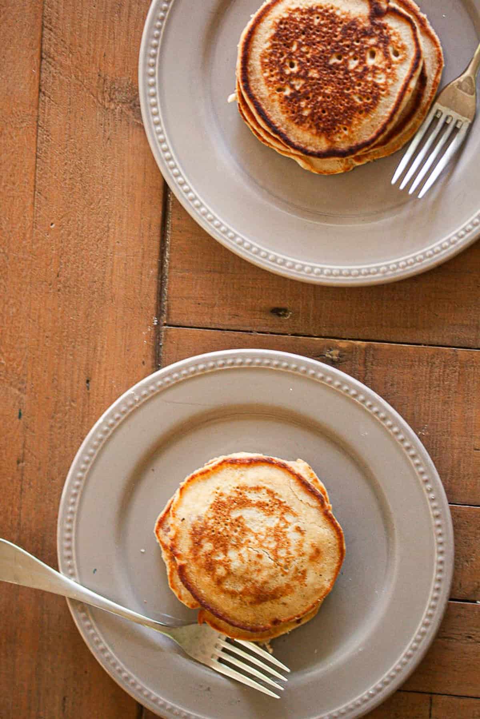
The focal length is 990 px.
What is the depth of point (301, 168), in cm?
66.0
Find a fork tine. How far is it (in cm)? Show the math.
Pixel: (414, 144)
Edges: (391, 183), (435, 107)
Apparent size = √((435 - 391)² + (183 - 107)²) = 88 px
Physical size ≈ 5.7 cm
Depth = focal length × physical size / apparent size = 990 × 5.7 / 88 = 64.1 cm
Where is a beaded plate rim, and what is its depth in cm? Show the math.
Pixel: (313, 374)
Edges: (68, 472), (451, 547)
Apparent size = √((451 - 68)² + (547 - 472)²) = 390 px
Physical size ≈ 25.7 cm
Depth = focal length × physical size / apparent size = 990 × 25.7 / 390 = 65.2 cm
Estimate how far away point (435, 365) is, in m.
0.682
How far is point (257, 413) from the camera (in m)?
0.666
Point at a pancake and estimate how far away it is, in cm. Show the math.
Pixel: (255, 541)
Edges: (194, 472), (314, 609)
Apparent size = √((314 - 194)² + (609 - 472)²) = 182 px
Physical size ≈ 11.7 cm
Depth = focal length × physical size / apparent size = 990 × 11.7 / 182 = 63.6 cm
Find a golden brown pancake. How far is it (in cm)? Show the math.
Pixel: (188, 596)
Edges: (214, 628), (261, 455)
Apparent size = √((261 - 214)² + (628 - 455)²) = 179 px
Physical size ≈ 11.8 cm
Depth = focal length × physical size / apparent size = 990 × 11.8 / 179 = 65.3 cm
